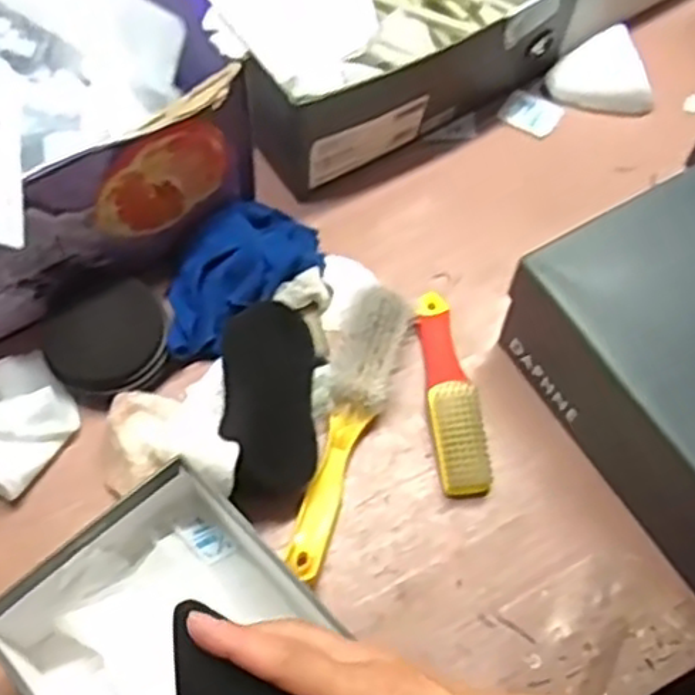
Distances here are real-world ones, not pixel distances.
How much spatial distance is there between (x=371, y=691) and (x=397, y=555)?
0.776ft

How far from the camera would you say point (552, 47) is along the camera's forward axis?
29.01 inches

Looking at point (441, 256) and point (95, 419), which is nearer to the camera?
point (95, 419)

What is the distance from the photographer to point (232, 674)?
33.4 cm

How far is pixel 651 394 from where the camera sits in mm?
515

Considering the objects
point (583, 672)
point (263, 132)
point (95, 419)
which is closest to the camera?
point (583, 672)

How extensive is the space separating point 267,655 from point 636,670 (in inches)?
11.87

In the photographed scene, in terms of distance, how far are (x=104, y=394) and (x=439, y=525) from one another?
0.828ft

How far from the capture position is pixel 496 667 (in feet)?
1.72

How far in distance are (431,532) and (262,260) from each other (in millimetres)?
225

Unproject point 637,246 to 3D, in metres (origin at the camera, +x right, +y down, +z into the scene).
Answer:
(0.183, -0.059, 0.575)

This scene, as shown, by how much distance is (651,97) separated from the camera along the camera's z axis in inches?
29.50

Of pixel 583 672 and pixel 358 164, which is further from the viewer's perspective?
pixel 358 164

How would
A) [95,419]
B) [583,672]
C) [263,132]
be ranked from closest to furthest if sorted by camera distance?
1. [583,672]
2. [95,419]
3. [263,132]

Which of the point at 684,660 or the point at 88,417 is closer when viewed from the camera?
the point at 684,660

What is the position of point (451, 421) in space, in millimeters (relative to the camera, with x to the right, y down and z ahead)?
(71, 54, 591)

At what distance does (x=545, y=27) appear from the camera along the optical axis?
2.345 ft

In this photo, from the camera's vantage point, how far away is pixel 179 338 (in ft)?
2.00

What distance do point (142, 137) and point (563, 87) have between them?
0.37 metres

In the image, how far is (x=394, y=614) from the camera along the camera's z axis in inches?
21.16

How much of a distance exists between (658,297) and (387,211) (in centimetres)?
23.8

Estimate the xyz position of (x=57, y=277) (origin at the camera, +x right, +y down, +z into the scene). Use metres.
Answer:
(-0.208, -0.047, 0.611)

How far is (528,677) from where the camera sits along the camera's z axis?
518mm
